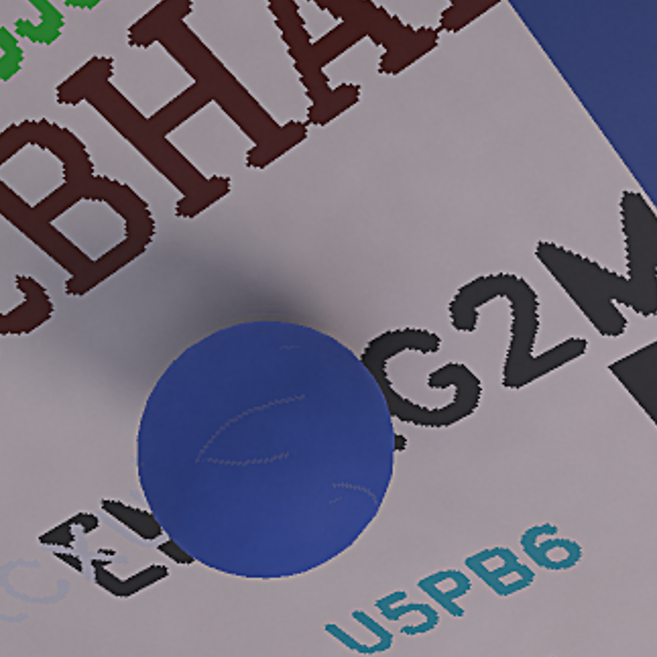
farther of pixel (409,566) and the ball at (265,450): pixel (409,566)
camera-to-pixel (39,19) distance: 0.145m
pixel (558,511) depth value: 0.198m
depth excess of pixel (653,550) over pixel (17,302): 0.027m
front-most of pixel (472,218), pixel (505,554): pixel (472,218)
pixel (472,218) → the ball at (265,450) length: 0.048m
